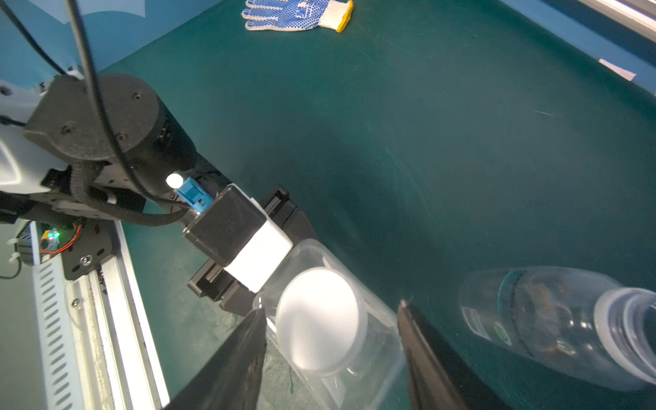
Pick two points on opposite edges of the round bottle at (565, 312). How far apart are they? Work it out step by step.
True size ~ 6.3 cm
Endpoints: (548, 367), (580, 269)
Size in pixels = sqrt((580 - 548)**2 + (367 - 269)**2) = 103 px
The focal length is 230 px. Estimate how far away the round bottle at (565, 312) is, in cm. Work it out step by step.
Depth = focal length * true size / size in pixels = 230 * 6.3 / 103 = 14.1 cm
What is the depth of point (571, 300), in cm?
14.2
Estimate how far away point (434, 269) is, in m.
0.28
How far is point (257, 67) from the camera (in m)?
0.43
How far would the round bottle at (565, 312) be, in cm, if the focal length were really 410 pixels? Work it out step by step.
Depth = focal length * true size / size in pixels = 410 * 6.3 / 103 = 25.1 cm
